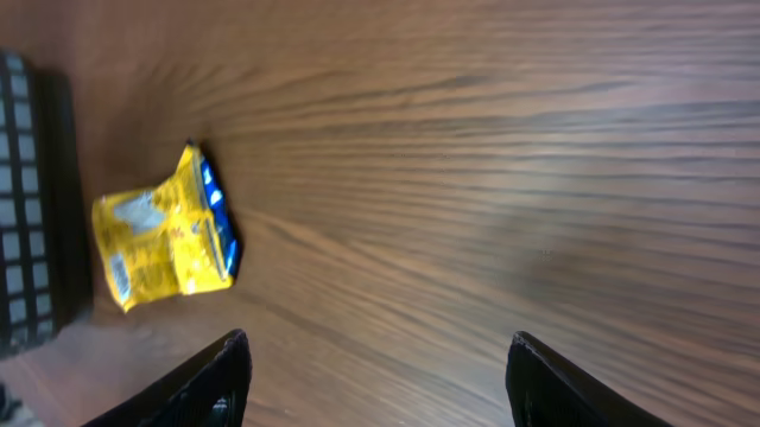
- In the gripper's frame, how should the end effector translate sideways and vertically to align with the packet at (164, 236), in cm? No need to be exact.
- Left 21 cm, down 10 cm
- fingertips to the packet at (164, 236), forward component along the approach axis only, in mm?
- Roughly 254 mm
